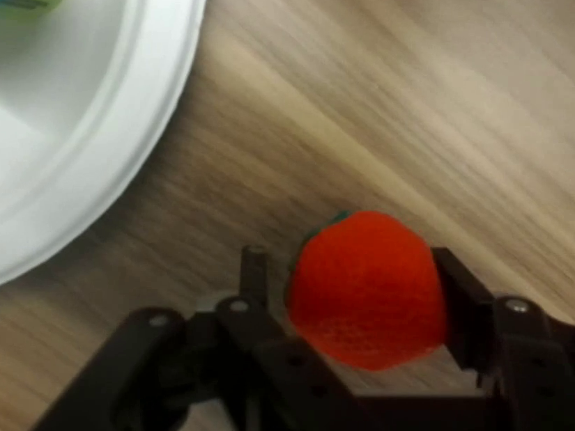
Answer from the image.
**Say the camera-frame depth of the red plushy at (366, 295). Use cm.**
Roughly 13.9cm from the viewpoint.

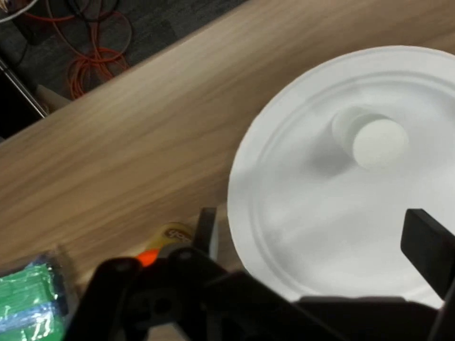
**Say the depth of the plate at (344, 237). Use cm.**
Roughly 28.2cm from the viewpoint.

